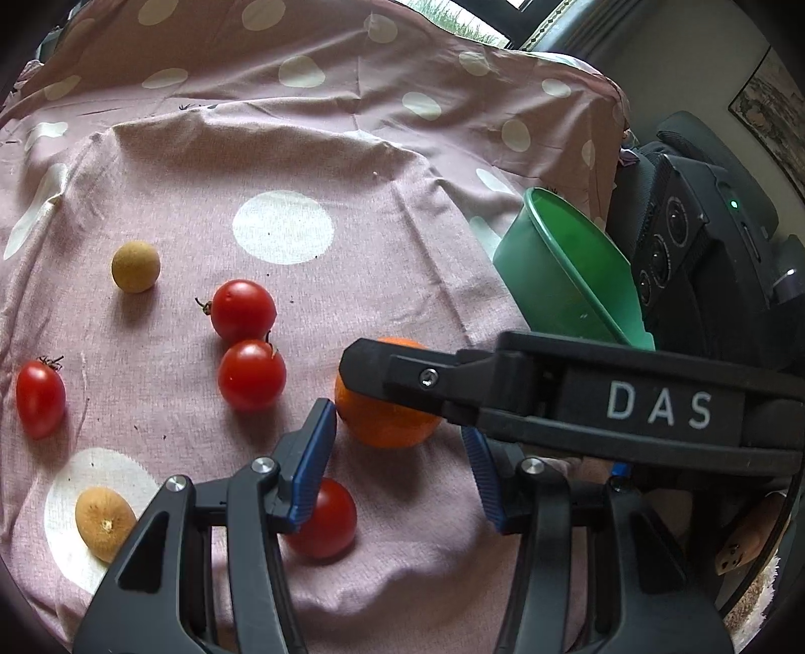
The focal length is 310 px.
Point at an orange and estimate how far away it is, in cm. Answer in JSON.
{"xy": [378, 423], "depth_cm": 10.4}
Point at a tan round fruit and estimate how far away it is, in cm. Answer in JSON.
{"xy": [144, 266], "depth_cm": 10.4}
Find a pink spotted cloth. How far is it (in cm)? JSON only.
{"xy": [339, 144], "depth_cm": 21.6}
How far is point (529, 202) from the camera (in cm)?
18.6
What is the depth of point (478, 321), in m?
0.178
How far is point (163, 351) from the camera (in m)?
0.107
